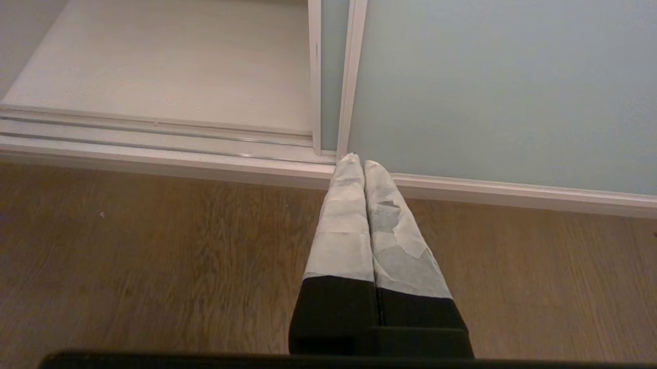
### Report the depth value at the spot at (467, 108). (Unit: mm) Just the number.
527

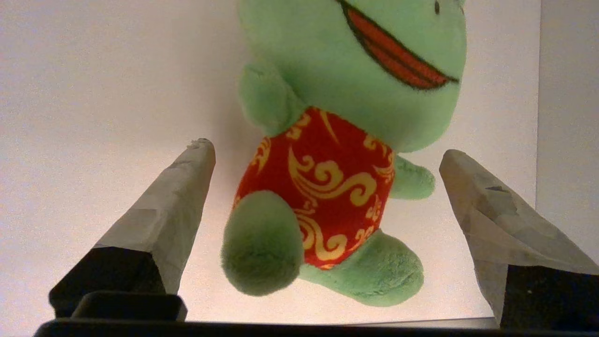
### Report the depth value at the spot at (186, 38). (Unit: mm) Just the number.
202

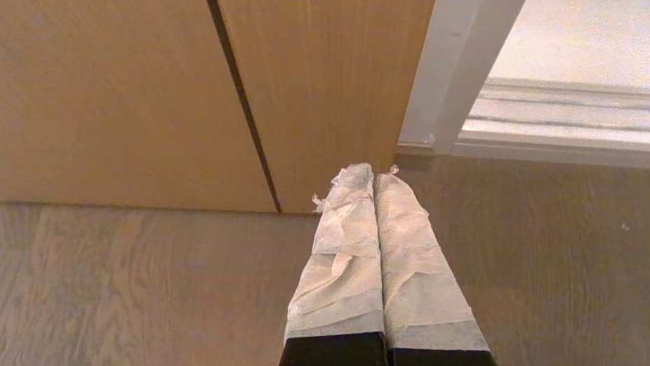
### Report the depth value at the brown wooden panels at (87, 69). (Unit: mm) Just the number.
424

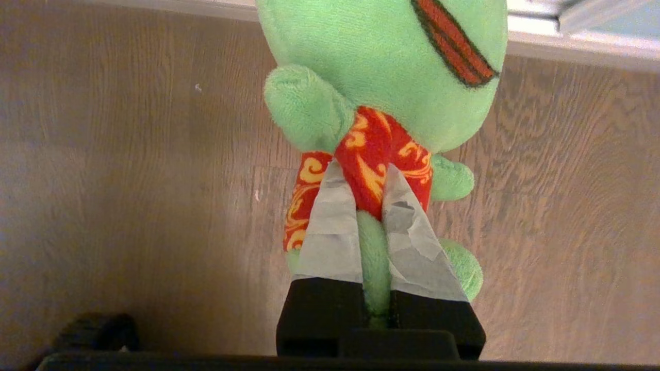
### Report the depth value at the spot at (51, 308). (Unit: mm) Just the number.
572

